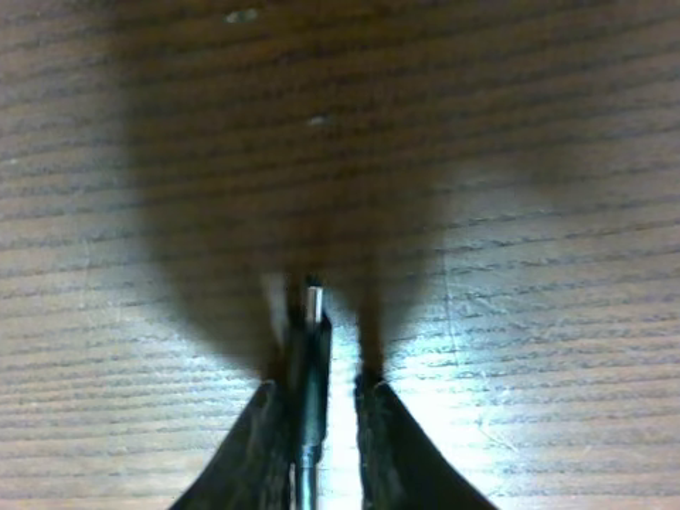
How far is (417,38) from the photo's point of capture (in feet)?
0.21

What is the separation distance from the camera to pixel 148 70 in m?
0.06

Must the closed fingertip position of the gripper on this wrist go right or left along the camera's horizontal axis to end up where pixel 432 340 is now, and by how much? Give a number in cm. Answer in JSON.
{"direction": "right", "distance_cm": 2.5}

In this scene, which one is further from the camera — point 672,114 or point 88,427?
point 88,427

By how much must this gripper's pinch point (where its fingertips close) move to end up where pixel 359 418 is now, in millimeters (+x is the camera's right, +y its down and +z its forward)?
(11, 0, 1)

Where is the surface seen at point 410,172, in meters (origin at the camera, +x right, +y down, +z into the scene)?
(0.011, -0.013, 0.072)

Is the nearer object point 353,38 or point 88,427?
point 353,38

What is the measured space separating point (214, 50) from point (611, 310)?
3.11 inches

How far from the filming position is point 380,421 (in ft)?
0.26

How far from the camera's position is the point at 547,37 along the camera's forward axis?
0.06m

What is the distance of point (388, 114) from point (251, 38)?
0.072 ft

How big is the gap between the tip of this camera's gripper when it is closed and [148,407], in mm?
34

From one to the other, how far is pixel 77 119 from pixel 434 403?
0.08 meters

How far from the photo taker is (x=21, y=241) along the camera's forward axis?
0.252ft

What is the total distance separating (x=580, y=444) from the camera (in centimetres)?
10.1

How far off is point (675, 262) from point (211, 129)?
7.9 centimetres

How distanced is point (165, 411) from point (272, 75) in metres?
0.07

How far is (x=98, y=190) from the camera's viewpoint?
0.238 feet

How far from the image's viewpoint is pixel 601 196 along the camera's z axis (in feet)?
0.24

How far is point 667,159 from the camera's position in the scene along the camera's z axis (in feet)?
0.23

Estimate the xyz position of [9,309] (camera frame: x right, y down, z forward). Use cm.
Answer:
(-6.4, 1.1, 8.4)

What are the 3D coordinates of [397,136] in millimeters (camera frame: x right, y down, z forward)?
(8, -18, 69)

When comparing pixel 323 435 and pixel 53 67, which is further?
pixel 323 435

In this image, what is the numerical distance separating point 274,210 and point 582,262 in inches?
2.07
